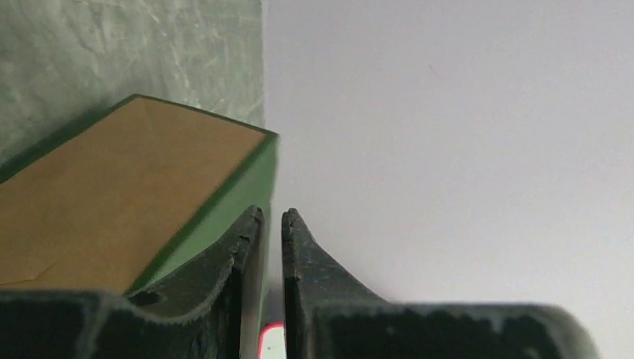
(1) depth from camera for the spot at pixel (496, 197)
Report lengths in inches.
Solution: Looks like 24.6 inches.
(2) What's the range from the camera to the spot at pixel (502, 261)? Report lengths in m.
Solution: Depth: 0.698 metres.
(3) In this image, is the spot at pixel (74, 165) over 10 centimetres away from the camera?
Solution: Yes.
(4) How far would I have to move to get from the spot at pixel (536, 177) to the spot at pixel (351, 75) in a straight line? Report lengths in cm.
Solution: It's about 27.1 centimetres.
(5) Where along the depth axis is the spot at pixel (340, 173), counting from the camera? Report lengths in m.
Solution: It's 0.664 metres away.
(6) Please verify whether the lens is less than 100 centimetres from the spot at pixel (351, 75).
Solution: Yes.
